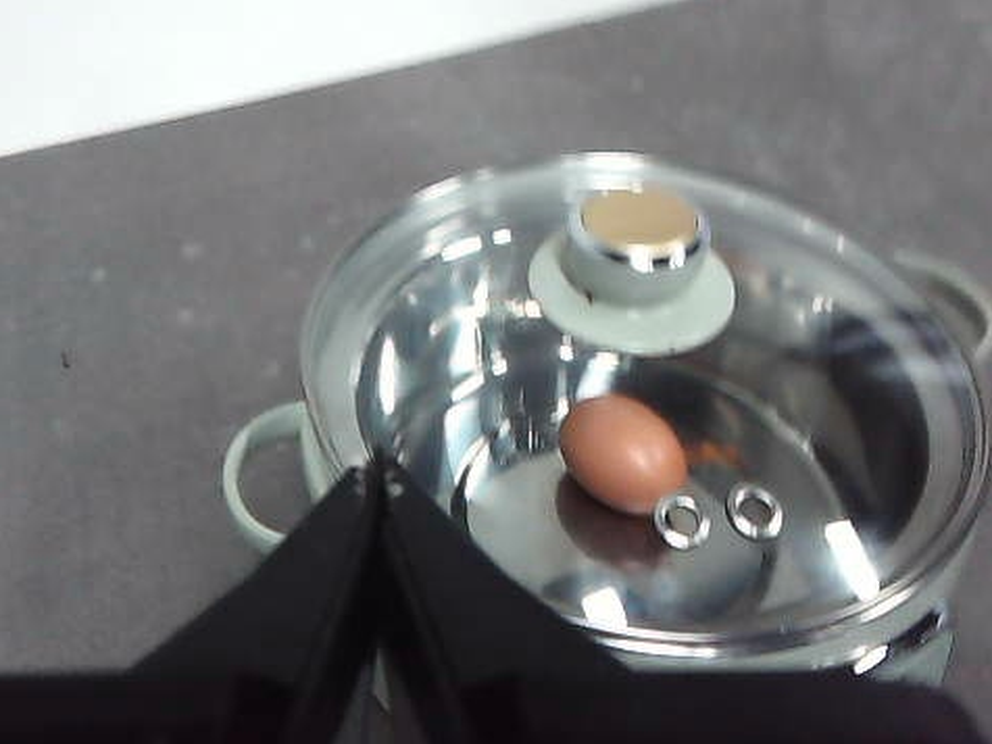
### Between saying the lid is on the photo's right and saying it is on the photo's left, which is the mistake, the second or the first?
The second

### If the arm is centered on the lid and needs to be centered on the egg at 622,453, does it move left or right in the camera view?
Left

